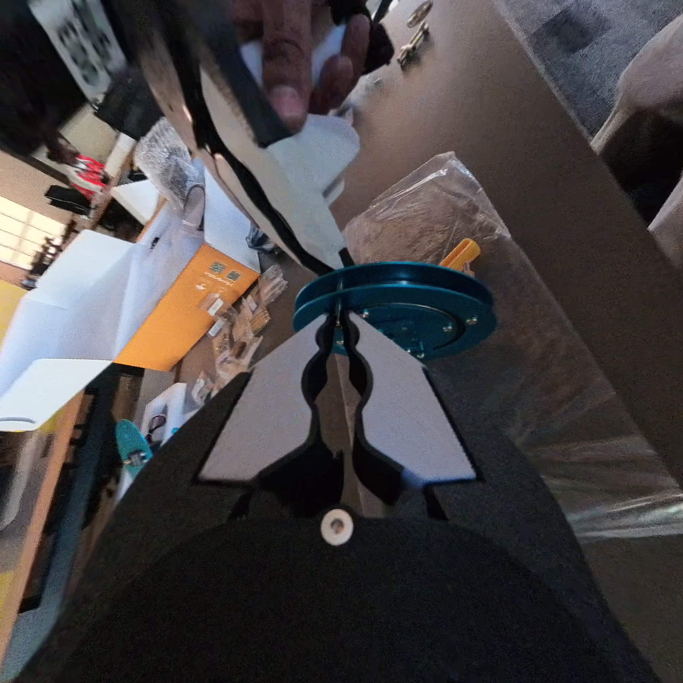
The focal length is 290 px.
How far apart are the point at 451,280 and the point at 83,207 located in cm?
471.4

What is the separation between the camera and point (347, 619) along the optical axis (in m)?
0.04

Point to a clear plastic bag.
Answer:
[436, 214]

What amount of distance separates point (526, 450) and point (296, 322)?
0.15 meters

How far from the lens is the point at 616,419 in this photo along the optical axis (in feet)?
0.49

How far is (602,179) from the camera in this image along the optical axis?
0.613ft

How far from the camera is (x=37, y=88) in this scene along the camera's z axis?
12.2cm

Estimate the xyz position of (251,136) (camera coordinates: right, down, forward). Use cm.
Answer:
(-3.6, -8.2, 11.5)

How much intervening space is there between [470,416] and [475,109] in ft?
1.04

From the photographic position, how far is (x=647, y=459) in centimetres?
13.9

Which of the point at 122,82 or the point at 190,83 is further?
the point at 122,82

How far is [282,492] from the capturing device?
69mm

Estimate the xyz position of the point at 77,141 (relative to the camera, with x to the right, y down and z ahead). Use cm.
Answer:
(-262.0, -198.5, 284.3)

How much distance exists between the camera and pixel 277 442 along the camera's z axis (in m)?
0.07

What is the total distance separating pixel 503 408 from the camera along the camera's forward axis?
0.18 metres

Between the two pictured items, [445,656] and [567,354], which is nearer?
[445,656]

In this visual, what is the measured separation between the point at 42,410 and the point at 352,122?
718mm

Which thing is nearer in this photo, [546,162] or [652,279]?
[652,279]
